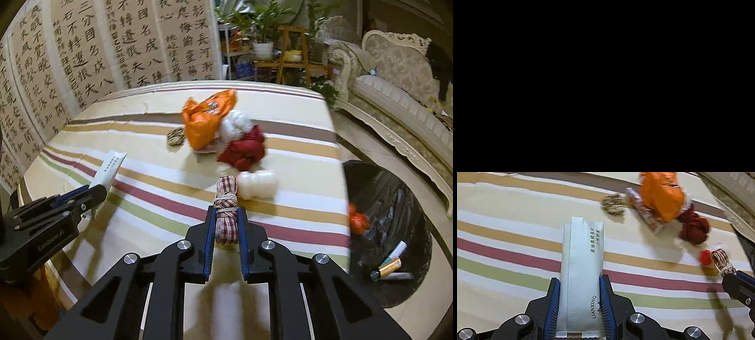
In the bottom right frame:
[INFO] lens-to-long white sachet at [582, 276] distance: 12 cm
